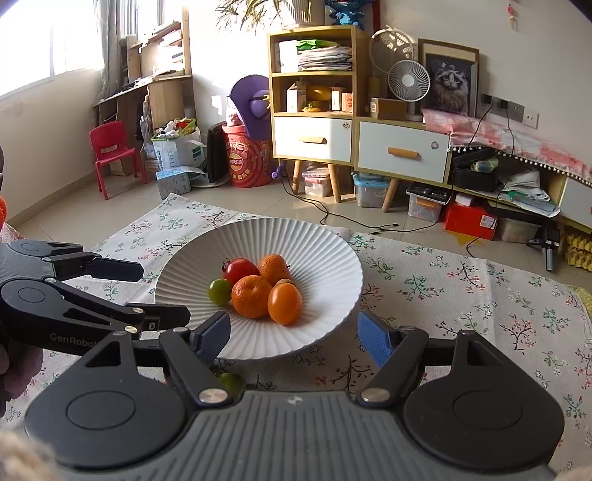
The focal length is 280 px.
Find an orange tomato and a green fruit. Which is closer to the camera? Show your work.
Orange tomato: pixel (284, 301), depth: about 23.9 cm
Green fruit: pixel (221, 288), depth: about 26.8 cm
Comparison: 23.9 < 26.8
Closer to the camera: orange tomato
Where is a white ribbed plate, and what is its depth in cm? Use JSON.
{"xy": [325, 268], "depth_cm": 29.8}
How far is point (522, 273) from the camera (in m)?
0.29
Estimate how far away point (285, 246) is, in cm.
33.7
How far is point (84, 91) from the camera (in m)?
1.57
